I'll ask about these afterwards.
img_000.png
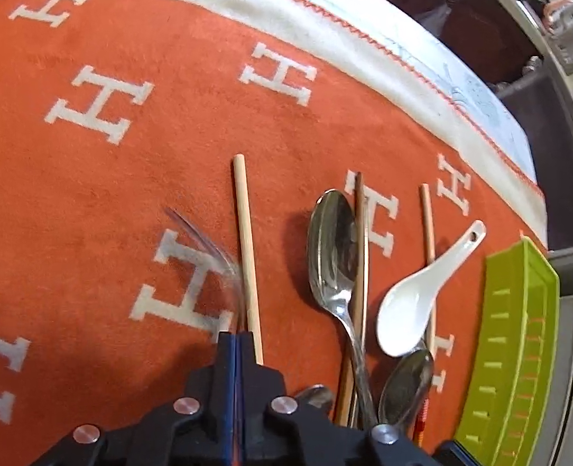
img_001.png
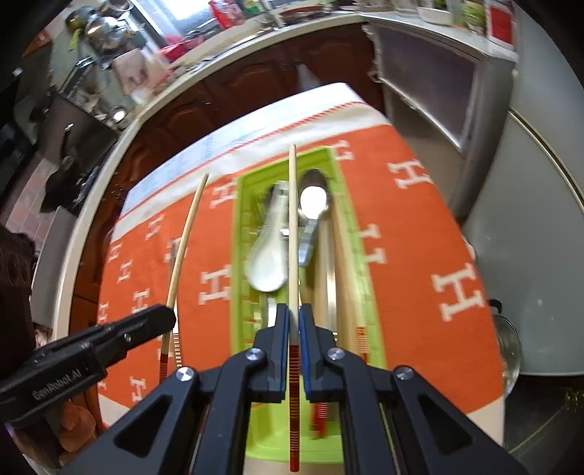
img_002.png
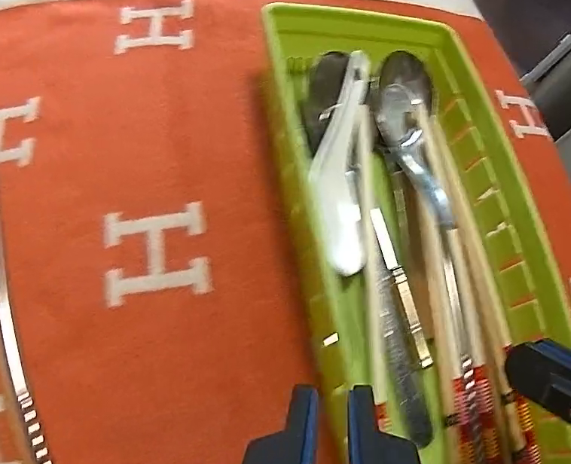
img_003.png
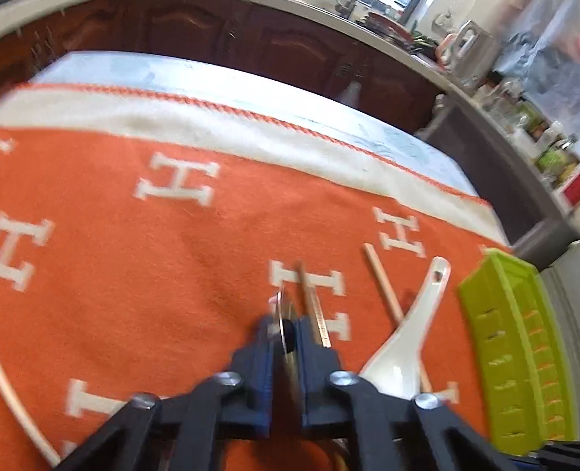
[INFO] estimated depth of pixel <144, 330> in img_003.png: 0.103 m
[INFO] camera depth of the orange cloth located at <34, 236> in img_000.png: 0.116 m
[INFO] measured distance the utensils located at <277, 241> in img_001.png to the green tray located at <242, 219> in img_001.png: 0.045 m
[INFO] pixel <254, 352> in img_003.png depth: 0.093 m
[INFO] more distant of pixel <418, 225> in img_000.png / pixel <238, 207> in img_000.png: pixel <418, 225> in img_000.png
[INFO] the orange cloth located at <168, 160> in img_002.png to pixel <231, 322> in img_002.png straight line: 0.086 m
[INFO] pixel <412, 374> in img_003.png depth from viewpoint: 0.127 m
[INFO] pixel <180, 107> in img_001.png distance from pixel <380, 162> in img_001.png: 0.936 m
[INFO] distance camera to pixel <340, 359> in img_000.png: 0.172 m
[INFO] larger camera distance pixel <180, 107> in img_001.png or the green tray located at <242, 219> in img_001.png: pixel <180, 107> in img_001.png
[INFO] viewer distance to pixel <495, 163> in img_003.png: 0.640 m
